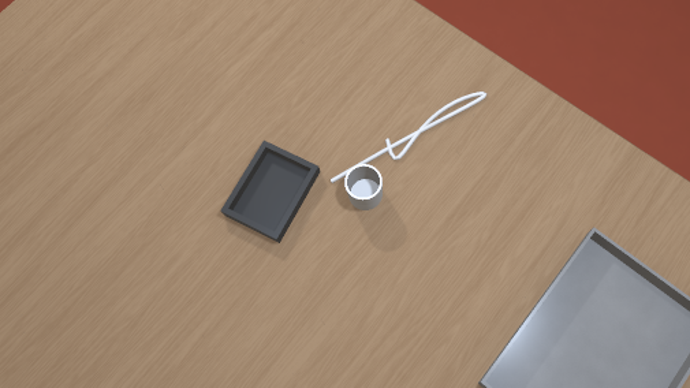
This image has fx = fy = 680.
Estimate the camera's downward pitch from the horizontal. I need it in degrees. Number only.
72
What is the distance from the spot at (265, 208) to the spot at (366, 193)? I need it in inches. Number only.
4.4
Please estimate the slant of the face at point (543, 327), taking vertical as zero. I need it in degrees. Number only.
90
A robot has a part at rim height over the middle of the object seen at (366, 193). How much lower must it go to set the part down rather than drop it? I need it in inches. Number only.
1.5
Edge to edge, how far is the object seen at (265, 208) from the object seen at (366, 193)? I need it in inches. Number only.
1.5
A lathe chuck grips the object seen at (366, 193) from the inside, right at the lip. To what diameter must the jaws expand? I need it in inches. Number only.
1.4
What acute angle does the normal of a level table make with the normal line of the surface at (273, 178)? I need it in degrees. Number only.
0
